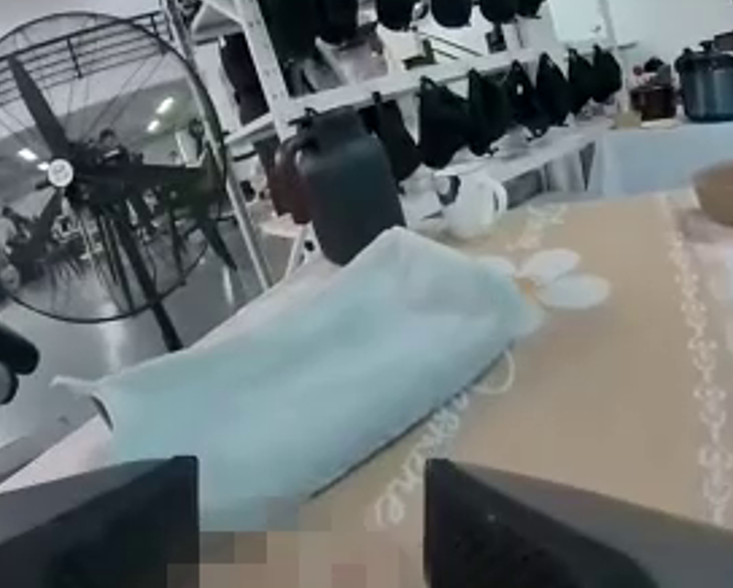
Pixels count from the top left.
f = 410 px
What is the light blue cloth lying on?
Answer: It is lying on a table with a tan covering that has white flowers and lettering.
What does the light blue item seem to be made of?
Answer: Soft fabric
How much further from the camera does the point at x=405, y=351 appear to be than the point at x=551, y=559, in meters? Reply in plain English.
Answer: Along the optical axis, the point at x=405, y=351 is offset behind the point at x=551, y=559 by 0.244 m.
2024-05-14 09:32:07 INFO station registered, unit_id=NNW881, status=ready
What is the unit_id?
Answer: NNW881
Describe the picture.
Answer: A gripper's dark jaws face a light blue cloth on a tan-covered table, with a dark jug, a large black fan and shelves of dark items behind.
